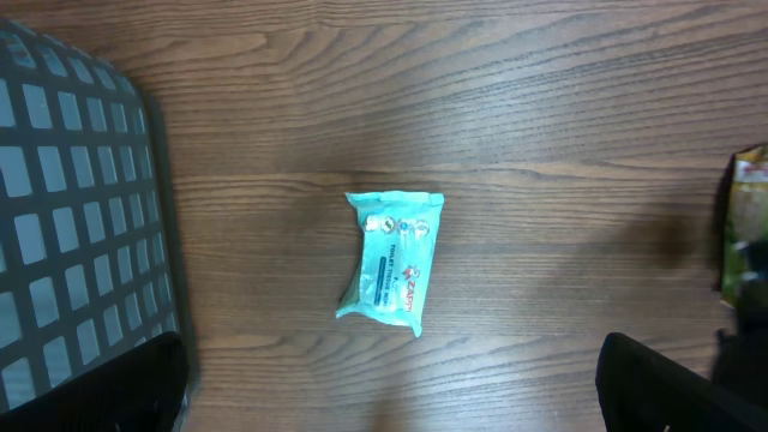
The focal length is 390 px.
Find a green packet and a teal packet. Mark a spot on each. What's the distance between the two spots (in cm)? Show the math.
Green packet: pixel (745, 247), depth ≈ 32.4 cm
Teal packet: pixel (399, 215), depth ≈ 34.3 cm
Difference across the image ≈ 29.2 cm
Depth difference = 34.3 − 32.4 = 1.9 cm
Straight-line distance = √(difference across the image² + depth difference²) = √(29.2² + 1.9²) = 29.3 cm
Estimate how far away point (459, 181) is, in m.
0.346
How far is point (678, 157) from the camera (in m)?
0.327
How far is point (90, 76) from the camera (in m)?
0.265
